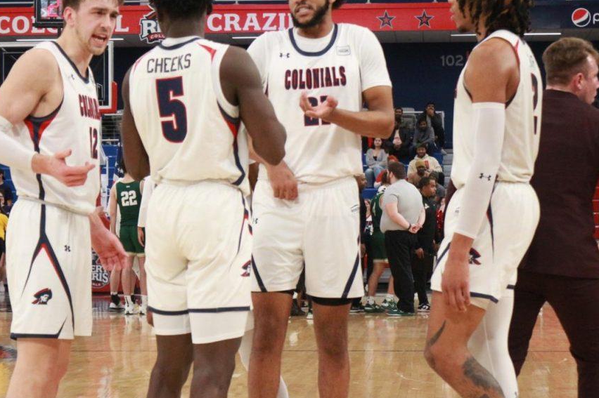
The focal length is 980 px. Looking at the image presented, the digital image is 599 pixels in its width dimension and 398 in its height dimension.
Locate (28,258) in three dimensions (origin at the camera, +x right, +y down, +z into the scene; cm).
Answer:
(-100, 22, 361)

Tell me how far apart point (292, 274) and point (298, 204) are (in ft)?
0.99

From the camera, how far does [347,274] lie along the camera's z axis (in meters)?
4.22

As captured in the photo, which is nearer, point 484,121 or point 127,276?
point 484,121

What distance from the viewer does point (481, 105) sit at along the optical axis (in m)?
3.48

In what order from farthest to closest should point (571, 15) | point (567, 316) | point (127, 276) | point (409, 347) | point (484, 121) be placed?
point (571, 15) > point (127, 276) > point (409, 347) > point (567, 316) > point (484, 121)

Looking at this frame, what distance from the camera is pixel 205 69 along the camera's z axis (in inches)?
137

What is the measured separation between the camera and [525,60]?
3.60 metres

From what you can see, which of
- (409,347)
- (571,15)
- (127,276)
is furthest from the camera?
(571,15)

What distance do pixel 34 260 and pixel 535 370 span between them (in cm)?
496

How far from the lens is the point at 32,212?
367 centimetres

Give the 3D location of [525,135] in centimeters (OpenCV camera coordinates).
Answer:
(84, -24, 364)

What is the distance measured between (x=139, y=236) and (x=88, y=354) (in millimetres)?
2413

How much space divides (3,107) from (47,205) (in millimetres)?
405

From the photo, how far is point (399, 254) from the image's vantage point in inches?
465

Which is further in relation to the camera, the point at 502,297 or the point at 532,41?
the point at 532,41

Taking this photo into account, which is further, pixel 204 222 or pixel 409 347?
pixel 409 347

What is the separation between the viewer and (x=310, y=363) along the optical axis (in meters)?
7.94

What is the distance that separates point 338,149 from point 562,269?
1.07 metres

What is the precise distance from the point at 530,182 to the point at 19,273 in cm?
211

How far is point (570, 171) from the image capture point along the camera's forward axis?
13.5ft

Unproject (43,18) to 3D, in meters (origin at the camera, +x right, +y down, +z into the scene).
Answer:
(-4.02, -2.84, 15.17)

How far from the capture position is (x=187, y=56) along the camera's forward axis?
351 cm
